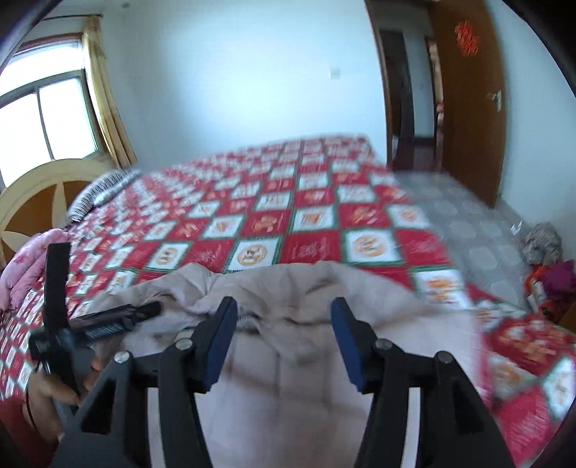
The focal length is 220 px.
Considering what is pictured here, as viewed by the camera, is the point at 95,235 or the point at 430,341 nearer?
the point at 430,341

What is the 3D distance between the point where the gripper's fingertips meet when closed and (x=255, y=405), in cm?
10.6

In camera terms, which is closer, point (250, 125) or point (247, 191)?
point (247, 191)

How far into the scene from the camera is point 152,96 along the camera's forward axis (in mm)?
1625

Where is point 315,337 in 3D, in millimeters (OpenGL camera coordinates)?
(33, -91, -201)

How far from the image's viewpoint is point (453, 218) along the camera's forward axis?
1245 mm

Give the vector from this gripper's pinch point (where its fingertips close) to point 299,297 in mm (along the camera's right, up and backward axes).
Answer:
(20, -25, -123)

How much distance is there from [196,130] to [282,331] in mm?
2259

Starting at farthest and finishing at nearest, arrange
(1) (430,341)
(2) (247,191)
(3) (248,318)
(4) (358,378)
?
(2) (247,191) > (3) (248,318) > (1) (430,341) > (4) (358,378)

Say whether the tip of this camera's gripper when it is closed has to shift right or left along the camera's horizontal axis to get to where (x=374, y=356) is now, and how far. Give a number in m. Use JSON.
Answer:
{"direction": "right", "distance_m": 0.034}

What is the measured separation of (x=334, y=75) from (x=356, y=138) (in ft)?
3.727

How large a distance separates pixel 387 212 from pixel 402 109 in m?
3.534

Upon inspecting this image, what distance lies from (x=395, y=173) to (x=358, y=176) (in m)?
1.829

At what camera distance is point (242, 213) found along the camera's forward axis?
1.647 feet

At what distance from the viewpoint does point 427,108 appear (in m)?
2.573

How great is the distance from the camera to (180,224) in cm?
51.9

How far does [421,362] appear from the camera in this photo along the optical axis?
0.063 metres

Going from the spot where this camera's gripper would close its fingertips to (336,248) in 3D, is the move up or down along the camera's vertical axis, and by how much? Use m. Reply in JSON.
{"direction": "up", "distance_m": 0.030}

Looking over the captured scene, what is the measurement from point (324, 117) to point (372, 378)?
82.94 inches

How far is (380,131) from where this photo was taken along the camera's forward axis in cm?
174.6

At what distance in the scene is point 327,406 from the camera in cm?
13.9

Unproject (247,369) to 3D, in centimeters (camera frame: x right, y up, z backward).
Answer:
(-3.2, -11.8, -18.3)

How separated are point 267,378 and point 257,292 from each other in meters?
0.107

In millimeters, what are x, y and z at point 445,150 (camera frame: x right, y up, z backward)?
(1885, 1085, -1842)

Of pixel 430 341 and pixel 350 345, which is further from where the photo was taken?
pixel 430 341

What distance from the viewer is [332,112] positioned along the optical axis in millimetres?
1711

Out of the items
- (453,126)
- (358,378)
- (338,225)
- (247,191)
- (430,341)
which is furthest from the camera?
(453,126)
